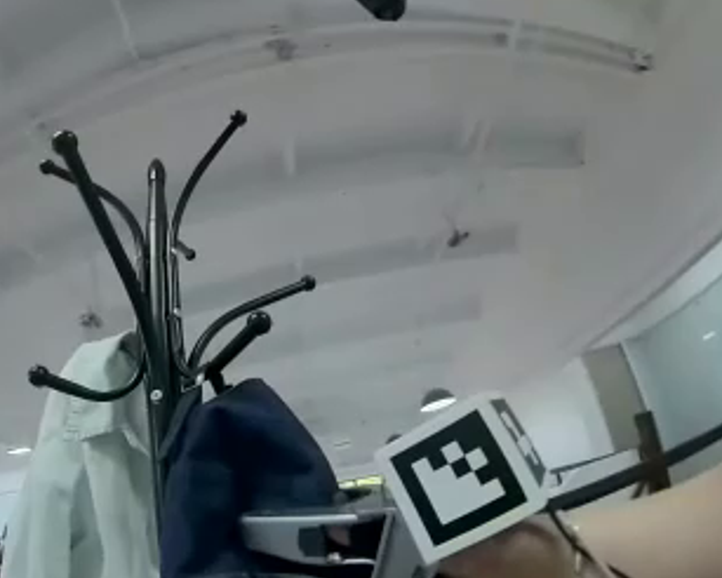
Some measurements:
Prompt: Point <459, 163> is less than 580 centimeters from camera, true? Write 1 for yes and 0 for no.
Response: 1

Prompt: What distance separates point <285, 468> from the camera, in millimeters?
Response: Around 231 millimeters.

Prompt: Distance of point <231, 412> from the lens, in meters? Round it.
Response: Around 0.24 meters.

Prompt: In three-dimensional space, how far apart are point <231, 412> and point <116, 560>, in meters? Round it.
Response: Around 0.23 meters.

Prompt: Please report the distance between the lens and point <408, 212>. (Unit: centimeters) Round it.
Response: Around 351 centimeters.

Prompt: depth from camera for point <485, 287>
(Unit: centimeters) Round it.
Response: Around 466 centimeters.

